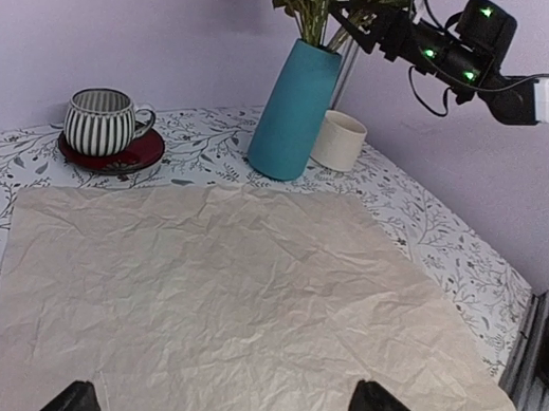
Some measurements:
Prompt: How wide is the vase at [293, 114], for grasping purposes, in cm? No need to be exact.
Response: roughly 8 centimeters

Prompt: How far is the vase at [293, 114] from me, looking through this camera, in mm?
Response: roughly 495 millimeters

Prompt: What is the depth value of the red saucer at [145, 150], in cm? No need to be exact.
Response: roughly 51 centimeters

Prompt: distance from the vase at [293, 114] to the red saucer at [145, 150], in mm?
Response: roughly 220 millimeters

